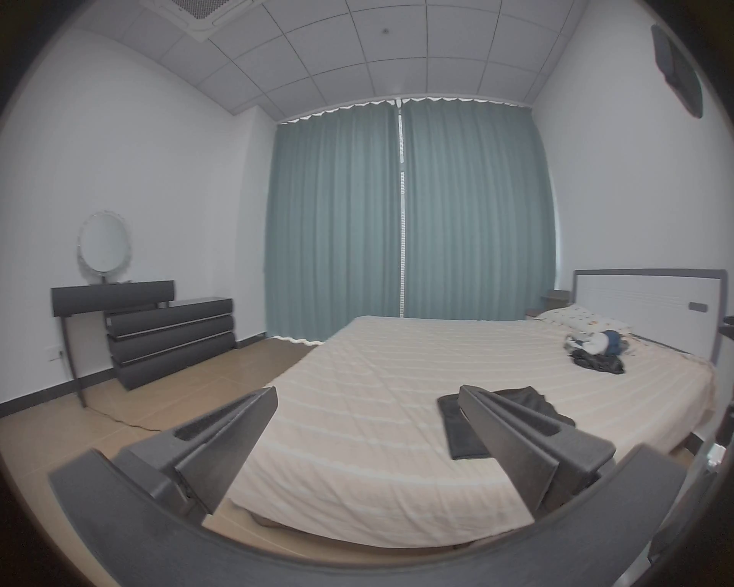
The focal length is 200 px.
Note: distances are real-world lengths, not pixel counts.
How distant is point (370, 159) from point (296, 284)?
63.55 inches

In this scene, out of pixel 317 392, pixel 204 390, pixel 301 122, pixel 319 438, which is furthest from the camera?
pixel 301 122

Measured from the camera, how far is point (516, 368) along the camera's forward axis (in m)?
0.631

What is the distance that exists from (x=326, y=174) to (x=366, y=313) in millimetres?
1630

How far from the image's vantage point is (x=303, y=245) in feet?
7.036

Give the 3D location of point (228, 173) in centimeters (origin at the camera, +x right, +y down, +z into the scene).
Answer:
(-156.2, -136.4, 175.9)

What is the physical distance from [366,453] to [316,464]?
97mm

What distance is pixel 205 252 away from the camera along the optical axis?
1697mm

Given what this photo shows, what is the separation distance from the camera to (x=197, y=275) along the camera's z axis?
64.12 inches

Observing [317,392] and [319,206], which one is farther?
[319,206]

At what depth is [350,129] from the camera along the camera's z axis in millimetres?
1911

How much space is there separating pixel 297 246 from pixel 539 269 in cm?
265.0

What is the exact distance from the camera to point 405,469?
28.3cm

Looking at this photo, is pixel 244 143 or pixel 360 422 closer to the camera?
pixel 360 422

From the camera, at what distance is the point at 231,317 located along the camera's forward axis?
71.60 inches

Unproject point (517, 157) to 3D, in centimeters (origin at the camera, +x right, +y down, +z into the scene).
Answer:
(165.4, -148.9, 155.6)

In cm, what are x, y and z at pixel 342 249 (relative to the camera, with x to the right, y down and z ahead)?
(-24.7, -46.6, 205.5)

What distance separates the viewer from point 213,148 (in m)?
1.511

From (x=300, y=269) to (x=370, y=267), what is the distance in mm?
799

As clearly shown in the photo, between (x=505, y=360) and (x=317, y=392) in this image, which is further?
(x=505, y=360)

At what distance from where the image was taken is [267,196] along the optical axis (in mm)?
2168

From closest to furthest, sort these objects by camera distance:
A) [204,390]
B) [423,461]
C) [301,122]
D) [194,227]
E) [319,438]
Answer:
[423,461], [319,438], [204,390], [194,227], [301,122]

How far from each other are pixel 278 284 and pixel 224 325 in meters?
0.770
